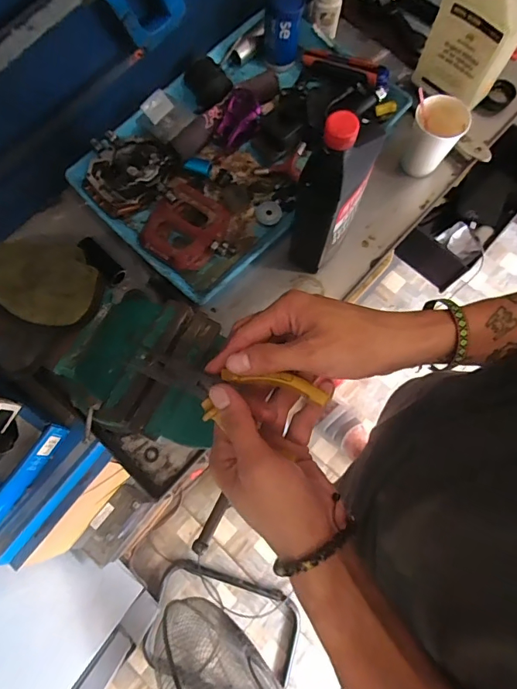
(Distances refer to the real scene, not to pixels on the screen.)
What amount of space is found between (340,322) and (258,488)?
129mm

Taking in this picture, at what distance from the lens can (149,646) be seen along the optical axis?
1262 millimetres

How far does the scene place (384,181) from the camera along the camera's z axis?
2.198 ft

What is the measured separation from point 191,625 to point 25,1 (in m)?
1.50

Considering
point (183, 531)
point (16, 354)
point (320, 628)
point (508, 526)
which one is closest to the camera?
point (508, 526)

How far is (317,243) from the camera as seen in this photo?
683 mm

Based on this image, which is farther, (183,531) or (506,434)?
(183,531)

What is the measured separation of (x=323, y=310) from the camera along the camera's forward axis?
1.066ft

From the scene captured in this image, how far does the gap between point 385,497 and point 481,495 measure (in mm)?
151

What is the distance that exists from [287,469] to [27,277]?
0.35 m

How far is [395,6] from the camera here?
28.56 inches

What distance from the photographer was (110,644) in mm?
950

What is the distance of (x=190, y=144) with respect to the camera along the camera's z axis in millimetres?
644

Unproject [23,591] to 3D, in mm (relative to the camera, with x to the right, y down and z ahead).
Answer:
(-460, 481, 846)

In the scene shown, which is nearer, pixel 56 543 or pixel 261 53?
pixel 261 53

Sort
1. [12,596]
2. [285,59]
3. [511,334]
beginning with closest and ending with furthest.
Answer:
[511,334], [285,59], [12,596]

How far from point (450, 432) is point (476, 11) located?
0.54 meters

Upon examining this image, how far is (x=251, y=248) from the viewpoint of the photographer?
25.34 inches

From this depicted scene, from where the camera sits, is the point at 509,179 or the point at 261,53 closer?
the point at 261,53

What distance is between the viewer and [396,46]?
0.74 meters

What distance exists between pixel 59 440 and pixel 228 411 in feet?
1.93

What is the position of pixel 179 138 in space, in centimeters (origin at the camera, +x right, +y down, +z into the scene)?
(-11.7, -30.2, 63.1)

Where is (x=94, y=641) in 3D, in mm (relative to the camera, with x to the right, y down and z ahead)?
(-343, 616, 909)
